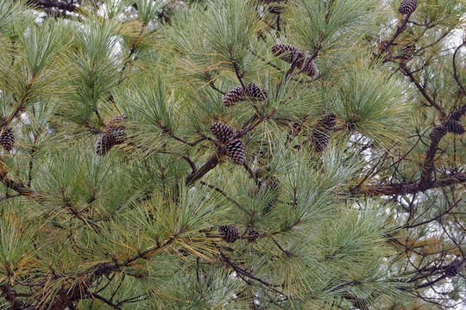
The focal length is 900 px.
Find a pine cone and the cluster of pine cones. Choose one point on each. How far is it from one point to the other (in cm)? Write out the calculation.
Pine cone: at (284, 52), depth ≈ 283.8 cm
Cluster of pine cones: at (295, 58), depth ≈ 282.9 cm
Offset across the image ≈ 4.0 cm
Depth offset = 283.8 − 282.9 = 0.9 cm
Distance = √(offset across the image² + depth offset²) = √(4.0² + 0.9²) = 4.1 cm
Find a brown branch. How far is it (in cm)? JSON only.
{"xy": [248, 274], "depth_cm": 319.7}
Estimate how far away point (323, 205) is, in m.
2.92
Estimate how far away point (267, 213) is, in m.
2.94
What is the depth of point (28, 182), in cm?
307.5
